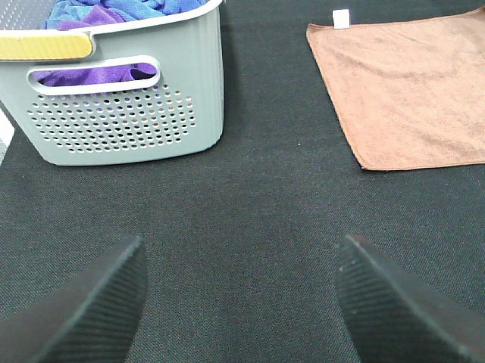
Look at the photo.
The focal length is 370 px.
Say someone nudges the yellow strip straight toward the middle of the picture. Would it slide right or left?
right
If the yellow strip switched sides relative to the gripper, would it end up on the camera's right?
yes
